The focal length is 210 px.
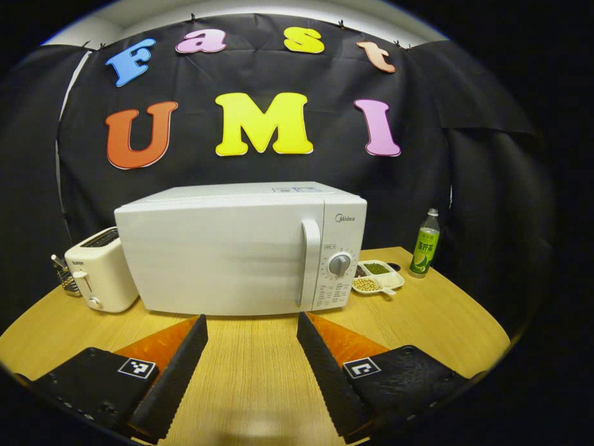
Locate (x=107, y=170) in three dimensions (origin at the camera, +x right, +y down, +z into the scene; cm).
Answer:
(-68.5, -24.1, 50.6)

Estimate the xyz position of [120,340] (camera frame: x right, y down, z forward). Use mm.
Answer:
(-309, 250, 214)

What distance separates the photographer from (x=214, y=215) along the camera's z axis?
267mm

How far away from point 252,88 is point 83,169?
759 millimetres

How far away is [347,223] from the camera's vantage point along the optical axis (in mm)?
307

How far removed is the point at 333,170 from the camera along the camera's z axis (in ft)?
2.36

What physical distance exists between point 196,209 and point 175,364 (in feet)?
0.77

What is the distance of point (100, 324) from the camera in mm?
227

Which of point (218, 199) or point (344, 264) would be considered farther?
point (344, 264)

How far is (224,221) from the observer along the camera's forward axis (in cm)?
27.3

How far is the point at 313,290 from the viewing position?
1.112 feet

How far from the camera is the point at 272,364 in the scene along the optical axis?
245 millimetres

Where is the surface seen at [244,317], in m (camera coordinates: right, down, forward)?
(-0.094, 0.209, 0.352)

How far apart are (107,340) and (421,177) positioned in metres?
1.17

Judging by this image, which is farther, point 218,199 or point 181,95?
point 181,95

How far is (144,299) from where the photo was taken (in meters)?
0.29

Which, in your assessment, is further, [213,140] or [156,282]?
[213,140]

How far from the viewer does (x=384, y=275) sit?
1.638 feet

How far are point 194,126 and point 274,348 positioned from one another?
75.6cm

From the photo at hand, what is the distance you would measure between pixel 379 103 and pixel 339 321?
0.87 meters

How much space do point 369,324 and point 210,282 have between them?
1.035 ft
